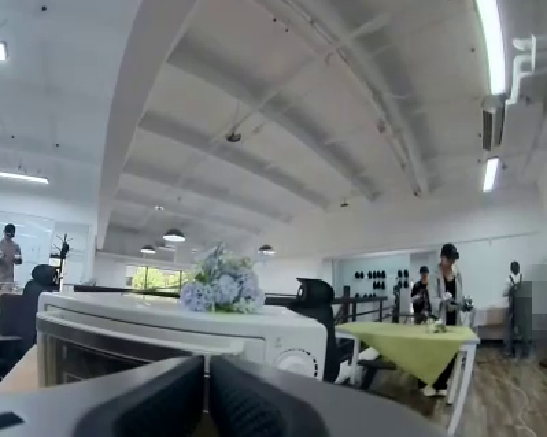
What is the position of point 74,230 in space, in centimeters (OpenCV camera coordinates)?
(-483.0, 10.4, 359.6)

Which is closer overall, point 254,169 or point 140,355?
point 140,355

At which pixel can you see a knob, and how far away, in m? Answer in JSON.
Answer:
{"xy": [294, 363], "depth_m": 0.191}

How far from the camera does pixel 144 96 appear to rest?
1046 mm

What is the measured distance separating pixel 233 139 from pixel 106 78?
204.0cm

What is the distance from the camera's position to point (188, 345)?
0.524 feet

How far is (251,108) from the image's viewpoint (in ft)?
9.464

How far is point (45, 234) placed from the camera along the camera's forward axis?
3103mm

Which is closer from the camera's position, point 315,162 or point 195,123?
point 195,123

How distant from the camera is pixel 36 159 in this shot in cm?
279.2

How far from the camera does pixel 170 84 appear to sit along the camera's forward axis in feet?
8.187

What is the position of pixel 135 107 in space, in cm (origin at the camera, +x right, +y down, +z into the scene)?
(-83.9, -77.3, 109.8)

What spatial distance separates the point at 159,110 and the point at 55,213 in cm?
390.7

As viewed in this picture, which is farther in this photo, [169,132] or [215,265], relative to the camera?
[169,132]

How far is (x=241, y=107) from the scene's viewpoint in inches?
121.63

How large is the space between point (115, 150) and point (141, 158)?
2965mm

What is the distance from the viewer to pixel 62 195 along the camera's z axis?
11.682ft

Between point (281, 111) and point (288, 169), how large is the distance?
1.838m
